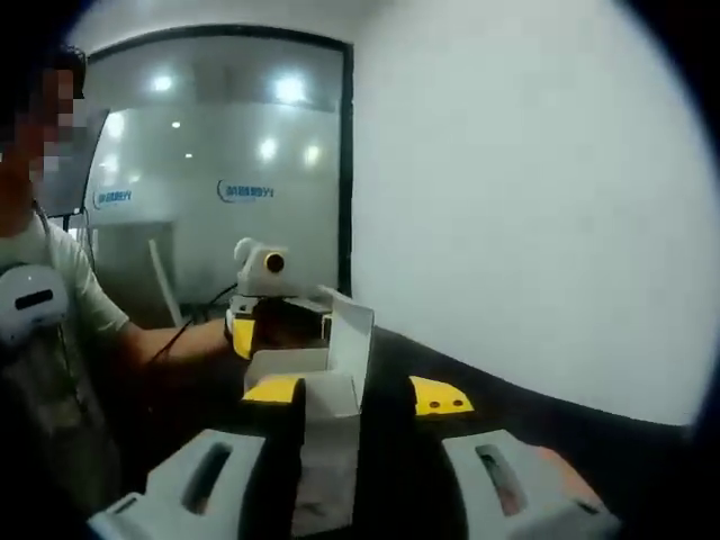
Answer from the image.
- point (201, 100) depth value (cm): 67
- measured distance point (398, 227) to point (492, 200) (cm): 35
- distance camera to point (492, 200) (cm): 45
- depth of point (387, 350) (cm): 63
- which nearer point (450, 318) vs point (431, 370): point (431, 370)
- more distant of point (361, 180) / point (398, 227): point (361, 180)
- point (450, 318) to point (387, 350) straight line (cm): 19
